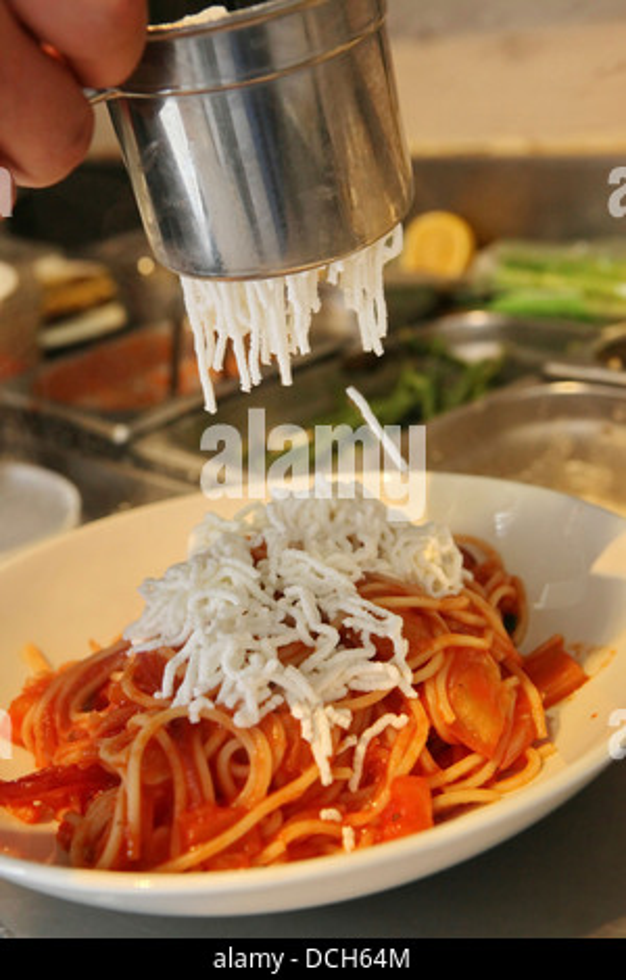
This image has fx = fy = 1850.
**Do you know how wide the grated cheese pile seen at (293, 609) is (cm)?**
10.2 cm.

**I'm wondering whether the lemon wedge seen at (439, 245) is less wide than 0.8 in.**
No.

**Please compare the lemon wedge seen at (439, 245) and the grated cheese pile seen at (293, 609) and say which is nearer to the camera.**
The grated cheese pile.

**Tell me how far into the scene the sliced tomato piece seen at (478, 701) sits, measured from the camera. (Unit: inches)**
21.7 in.

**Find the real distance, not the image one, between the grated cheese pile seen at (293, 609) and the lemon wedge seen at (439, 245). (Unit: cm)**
65.5 cm.

